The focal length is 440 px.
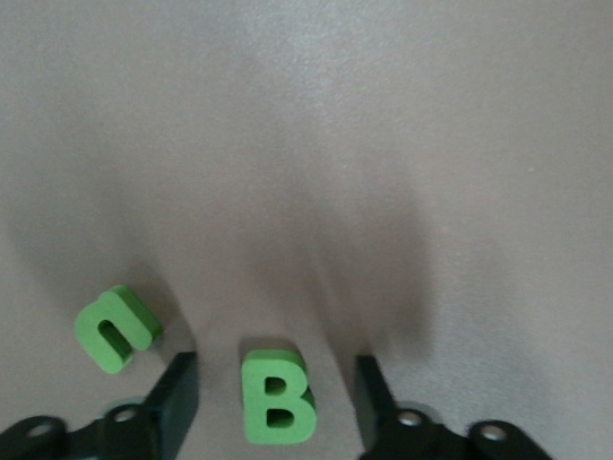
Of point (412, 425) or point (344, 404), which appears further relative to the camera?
point (344, 404)

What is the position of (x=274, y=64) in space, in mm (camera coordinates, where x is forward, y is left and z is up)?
(137, 10, 52)

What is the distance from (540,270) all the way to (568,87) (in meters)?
0.06

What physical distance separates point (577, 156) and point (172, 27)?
0.438 ft

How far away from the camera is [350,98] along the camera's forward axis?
0.14 m

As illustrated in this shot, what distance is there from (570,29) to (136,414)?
0.542ft

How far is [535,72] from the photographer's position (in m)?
0.13

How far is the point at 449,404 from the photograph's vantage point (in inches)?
5.97

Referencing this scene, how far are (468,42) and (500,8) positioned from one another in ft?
0.04

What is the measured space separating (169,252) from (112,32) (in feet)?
0.24

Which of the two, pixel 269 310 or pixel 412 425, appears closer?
pixel 412 425

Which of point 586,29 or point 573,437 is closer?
point 586,29

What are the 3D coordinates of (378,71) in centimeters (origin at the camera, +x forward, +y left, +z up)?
(13.6, -2.2, 4.9)

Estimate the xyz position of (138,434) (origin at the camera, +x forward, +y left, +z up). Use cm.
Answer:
(10.5, 4.1, -5.0)

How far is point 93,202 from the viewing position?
0.15 m

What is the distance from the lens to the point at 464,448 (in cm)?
10.6

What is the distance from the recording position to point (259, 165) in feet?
0.47

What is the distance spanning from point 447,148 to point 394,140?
17 millimetres

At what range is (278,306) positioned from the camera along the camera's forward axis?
0.15 metres

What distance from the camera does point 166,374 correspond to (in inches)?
5.50

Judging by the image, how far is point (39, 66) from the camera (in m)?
0.14
